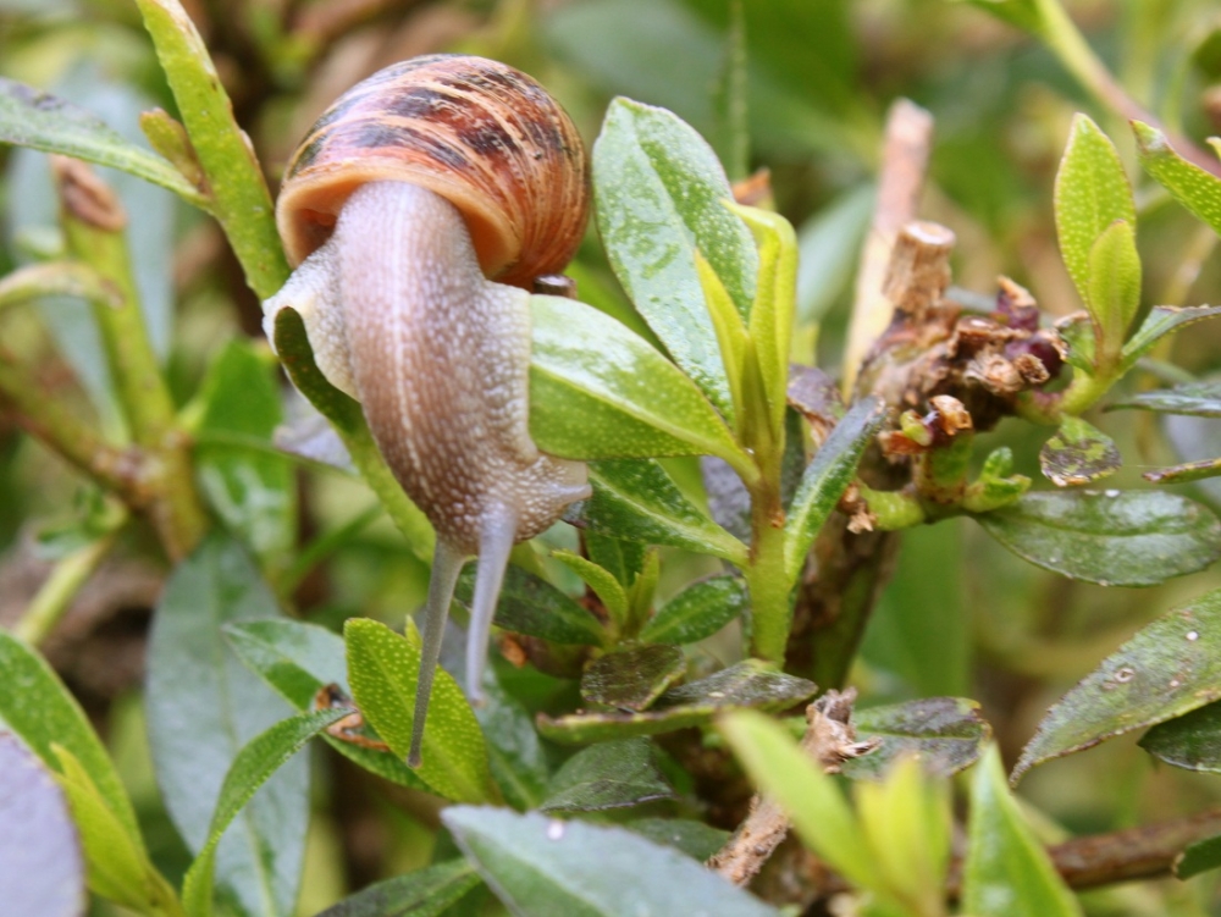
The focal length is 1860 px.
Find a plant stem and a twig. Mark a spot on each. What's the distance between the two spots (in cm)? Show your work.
Plant stem: at (64, 587), depth ≈ 23.4 cm
Twig: at (887, 226), depth ≈ 22.4 cm
Gap across the image ≈ 11.2 cm
Depth gap = 23.4 - 22.4 = 1.0 cm
Total distance = √(gap across the image² + depth gap²) = √(11.2² + 1.0²) = 11.2 cm
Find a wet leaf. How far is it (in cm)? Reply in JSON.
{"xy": [685, 706], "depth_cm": 15.2}
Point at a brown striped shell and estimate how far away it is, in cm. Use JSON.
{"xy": [452, 160], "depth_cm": 18.6}
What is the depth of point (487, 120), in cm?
18.4
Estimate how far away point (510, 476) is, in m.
0.17
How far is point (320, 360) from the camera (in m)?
0.17
